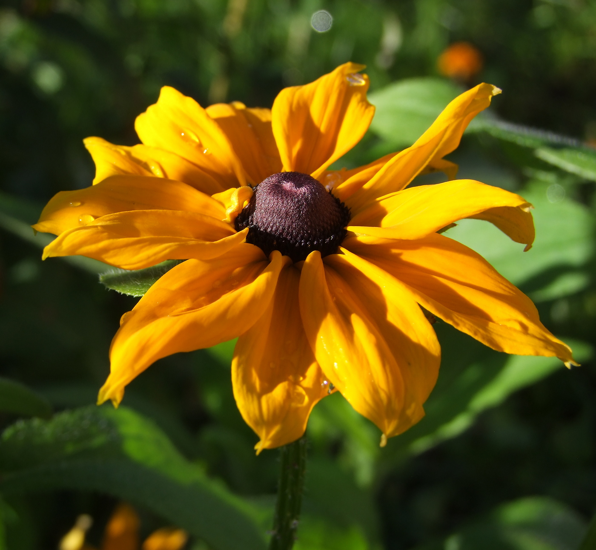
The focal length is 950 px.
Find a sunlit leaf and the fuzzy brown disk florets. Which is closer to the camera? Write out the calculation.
Sunlit leaf: at (521, 133), depth ≈ 19.9 cm
Fuzzy brown disk florets: at (293, 217), depth ≈ 15.2 cm
Compare the depths: 15.2 < 19.9
Closer to the camera: fuzzy brown disk florets
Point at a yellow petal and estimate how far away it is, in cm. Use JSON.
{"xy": [463, 292], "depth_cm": 14.2}
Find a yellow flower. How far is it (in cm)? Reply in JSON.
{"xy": [297, 251], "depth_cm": 15.3}
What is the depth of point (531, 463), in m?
0.279
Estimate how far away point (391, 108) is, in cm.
22.0
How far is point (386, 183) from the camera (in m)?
0.154
